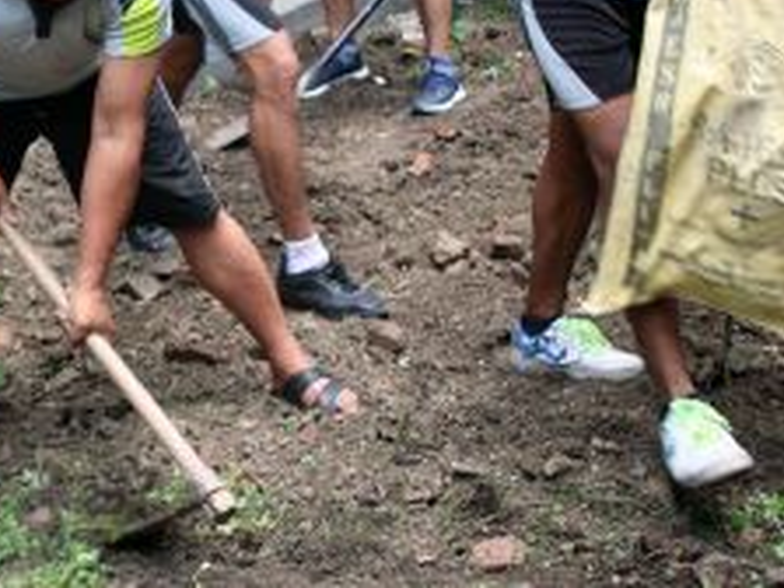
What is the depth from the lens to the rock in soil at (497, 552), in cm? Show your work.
Opposite edges: (469, 554), (526, 551)
Actual span across the view ≈ 11.6 cm
Apparent span = sqrt((526 - 469)^2 + (554 - 551)^2) = 57 px
Focal length ≈ 2180 px
Depth = focal length * actual span / apparent span = 2180 * 11.6 / 57 = 443.6 cm
